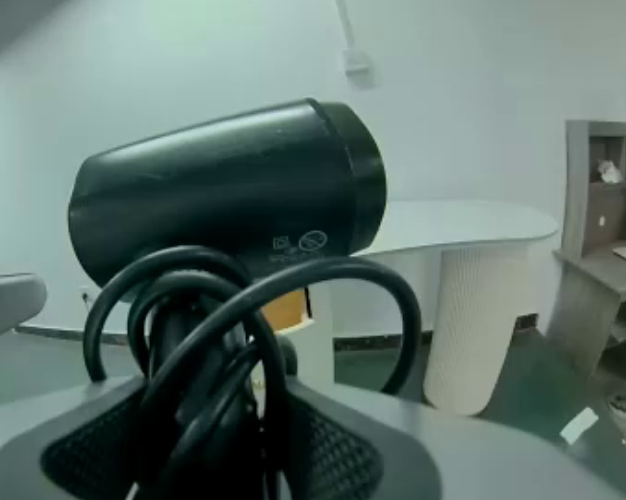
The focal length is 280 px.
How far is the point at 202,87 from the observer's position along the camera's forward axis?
3.459 ft

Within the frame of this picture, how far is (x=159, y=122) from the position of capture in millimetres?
1088

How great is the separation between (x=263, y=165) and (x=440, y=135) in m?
1.294

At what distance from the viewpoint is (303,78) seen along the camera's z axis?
1.076 metres

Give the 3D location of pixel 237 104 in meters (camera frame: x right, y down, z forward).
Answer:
(-0.295, -0.639, 1.092)

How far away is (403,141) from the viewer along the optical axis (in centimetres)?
118.0

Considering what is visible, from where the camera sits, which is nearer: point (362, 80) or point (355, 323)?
point (362, 80)

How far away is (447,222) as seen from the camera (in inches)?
35.55

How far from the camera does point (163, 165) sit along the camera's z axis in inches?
3.88

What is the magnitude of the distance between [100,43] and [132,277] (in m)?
1.647

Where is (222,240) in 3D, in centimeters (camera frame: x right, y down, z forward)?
(-3.6, -0.4, 10.8)

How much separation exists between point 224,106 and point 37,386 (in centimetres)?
201.8

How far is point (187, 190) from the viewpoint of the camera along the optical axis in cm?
10.0

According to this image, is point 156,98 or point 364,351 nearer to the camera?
point 156,98

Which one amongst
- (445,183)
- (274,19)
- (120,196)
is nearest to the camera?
(120,196)

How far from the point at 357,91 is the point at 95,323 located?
1262 mm

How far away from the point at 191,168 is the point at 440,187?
132.1 cm

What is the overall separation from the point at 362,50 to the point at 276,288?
1.287 meters

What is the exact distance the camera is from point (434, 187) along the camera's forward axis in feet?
4.095

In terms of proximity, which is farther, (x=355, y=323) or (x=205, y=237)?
(x=355, y=323)

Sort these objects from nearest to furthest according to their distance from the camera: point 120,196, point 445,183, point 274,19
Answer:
point 120,196 < point 274,19 < point 445,183

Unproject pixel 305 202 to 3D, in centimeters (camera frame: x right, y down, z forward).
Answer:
(-0.3, -1.9, 11.4)

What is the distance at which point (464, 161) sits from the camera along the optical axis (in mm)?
1216
